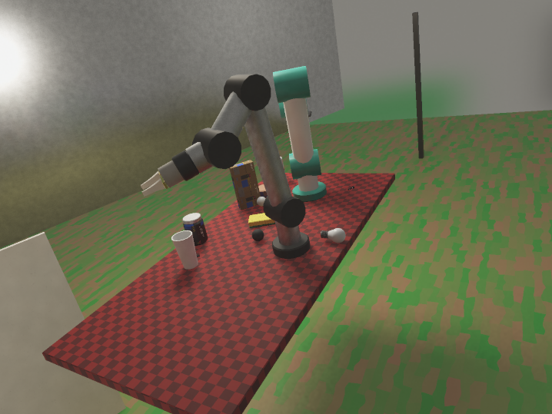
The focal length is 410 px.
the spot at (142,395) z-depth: 0.90 m.
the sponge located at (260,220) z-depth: 1.54 m.
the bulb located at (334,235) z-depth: 1.31 m.
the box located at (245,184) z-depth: 1.69 m.
